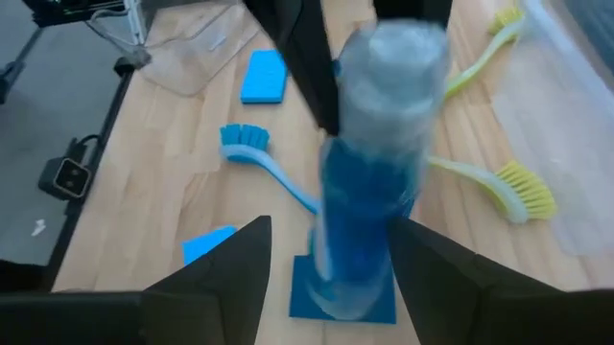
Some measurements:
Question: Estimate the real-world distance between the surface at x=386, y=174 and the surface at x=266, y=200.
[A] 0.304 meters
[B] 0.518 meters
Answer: [A] 0.304 meters

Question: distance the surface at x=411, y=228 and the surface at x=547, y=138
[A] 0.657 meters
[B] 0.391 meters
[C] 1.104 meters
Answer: [B] 0.391 meters

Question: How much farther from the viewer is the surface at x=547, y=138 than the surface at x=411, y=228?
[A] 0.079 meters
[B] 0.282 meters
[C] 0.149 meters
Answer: [B] 0.282 meters

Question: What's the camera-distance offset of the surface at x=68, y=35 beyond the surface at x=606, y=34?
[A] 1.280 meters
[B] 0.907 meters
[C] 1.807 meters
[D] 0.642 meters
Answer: [C] 1.807 meters

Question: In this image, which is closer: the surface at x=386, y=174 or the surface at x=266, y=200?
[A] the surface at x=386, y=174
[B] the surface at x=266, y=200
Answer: [A] the surface at x=386, y=174

